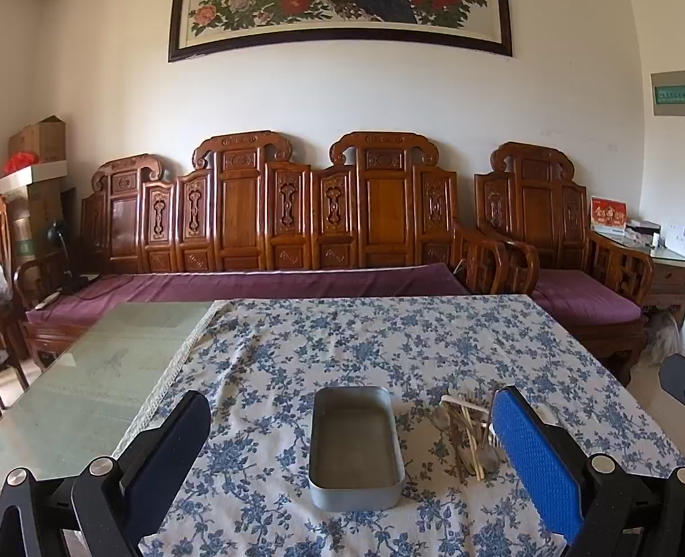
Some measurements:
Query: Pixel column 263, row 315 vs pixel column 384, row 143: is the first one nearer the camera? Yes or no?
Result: yes
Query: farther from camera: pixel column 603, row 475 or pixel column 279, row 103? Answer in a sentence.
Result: Measured from the camera, the farther of pixel column 603, row 475 and pixel column 279, row 103 is pixel column 279, row 103.
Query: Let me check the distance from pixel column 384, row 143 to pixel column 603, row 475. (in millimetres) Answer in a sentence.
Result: distance from pixel column 384, row 143 to pixel column 603, row 475 is roughly 1676 millimeters
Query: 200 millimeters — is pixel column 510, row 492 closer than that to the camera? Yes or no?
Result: no
